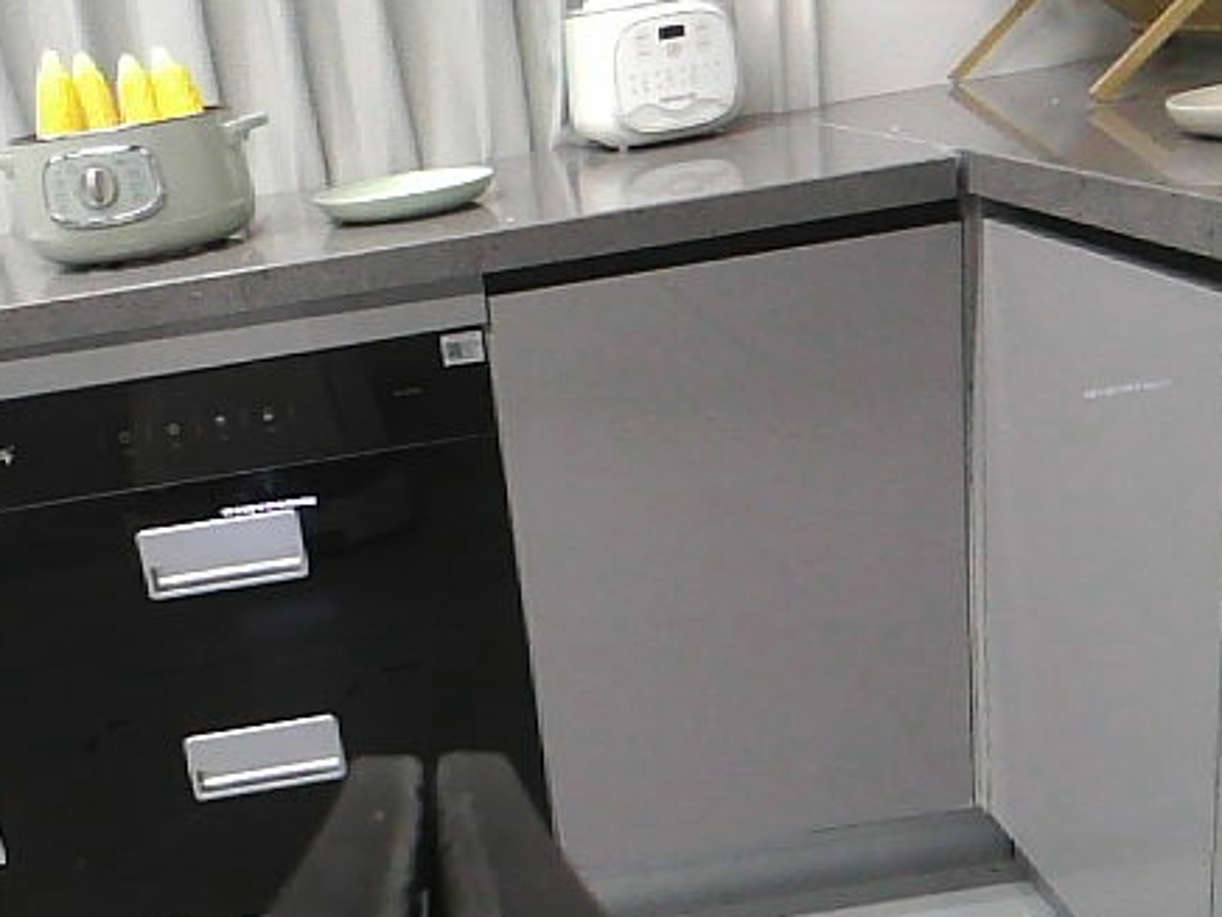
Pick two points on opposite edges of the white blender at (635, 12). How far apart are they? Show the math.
Actual size ≈ 19.5 cm
Edge pixels: (568, 17), (730, 5)
Apparent size = √((730 − 568)² + (17 − 5)²) = 162 px
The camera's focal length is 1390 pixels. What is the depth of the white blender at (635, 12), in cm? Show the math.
Distance from the camera = focal length × actual size / apparent size = 1390 × 19.5 / 162 = 167.3 cm
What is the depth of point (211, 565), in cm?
142.6
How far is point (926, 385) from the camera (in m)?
1.39
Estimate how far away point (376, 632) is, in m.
1.46
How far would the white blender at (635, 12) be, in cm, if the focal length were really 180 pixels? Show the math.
Distance from the camera = focal length × actual size / apparent size = 180 × 19.5 / 162 = 21.7 cm
